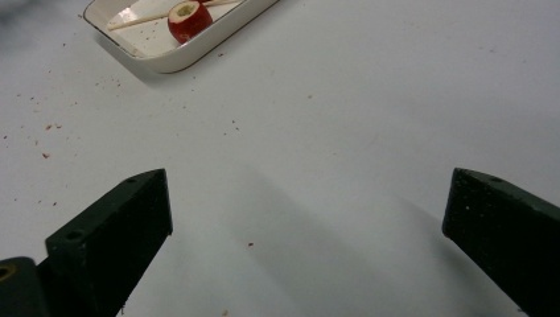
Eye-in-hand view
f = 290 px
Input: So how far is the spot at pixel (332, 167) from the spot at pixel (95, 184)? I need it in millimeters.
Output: approx 128 mm
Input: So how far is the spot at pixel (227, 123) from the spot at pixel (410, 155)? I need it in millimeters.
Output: approx 94 mm
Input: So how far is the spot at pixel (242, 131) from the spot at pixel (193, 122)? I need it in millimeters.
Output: approx 33 mm
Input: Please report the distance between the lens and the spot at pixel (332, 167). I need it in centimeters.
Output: I'd estimate 13.0 cm.
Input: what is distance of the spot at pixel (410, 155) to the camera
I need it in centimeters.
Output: It's 12.5 cm away.
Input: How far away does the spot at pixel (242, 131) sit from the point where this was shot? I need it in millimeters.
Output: The spot at pixel (242, 131) sits about 154 mm away.
